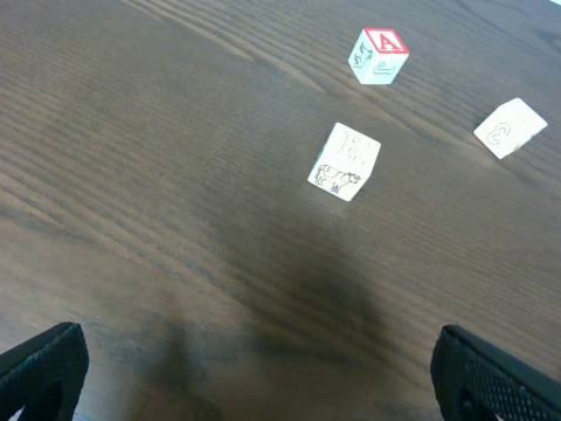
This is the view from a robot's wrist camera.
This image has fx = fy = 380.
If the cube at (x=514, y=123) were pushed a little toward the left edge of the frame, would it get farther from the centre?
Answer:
no
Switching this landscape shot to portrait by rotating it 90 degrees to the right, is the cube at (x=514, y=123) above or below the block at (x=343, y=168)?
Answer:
below
